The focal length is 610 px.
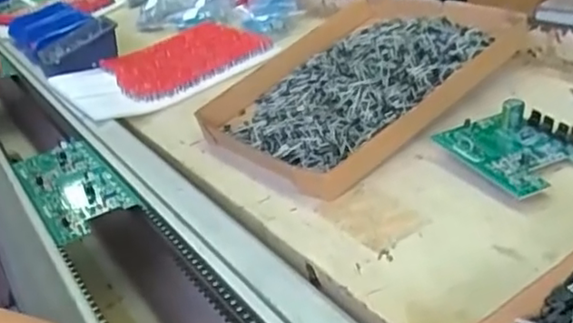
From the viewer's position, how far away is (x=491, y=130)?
24.01 inches

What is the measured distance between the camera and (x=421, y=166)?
0.612m

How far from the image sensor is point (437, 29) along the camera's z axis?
29.87 inches

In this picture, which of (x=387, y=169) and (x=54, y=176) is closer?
(x=387, y=169)

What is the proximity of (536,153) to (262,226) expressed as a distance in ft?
0.815

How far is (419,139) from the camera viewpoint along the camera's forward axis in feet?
2.123

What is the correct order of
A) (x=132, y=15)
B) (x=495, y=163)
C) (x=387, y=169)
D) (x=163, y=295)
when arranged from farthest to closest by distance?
(x=132, y=15) → (x=163, y=295) → (x=387, y=169) → (x=495, y=163)

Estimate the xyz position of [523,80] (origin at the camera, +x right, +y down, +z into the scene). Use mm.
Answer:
(263, -92, 733)

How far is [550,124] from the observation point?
59.8cm

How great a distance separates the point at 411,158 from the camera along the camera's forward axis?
62.8cm

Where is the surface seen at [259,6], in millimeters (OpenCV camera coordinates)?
(-50, -274, 1081)

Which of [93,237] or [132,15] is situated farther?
[132,15]

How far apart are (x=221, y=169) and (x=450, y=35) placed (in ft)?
1.015

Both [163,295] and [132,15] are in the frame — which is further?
[132,15]

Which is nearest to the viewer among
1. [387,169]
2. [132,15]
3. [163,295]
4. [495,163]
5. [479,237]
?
[479,237]

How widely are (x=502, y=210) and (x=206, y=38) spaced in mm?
648

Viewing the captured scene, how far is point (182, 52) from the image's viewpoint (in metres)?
1.000

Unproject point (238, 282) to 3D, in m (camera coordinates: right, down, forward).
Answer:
(-0.039, 0.094, 0.482)

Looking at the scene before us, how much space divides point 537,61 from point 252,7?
50.3 cm

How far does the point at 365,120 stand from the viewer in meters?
0.646

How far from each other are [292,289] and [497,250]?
0.518 feet

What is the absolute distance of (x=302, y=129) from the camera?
0.658m

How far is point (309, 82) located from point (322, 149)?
0.135 meters
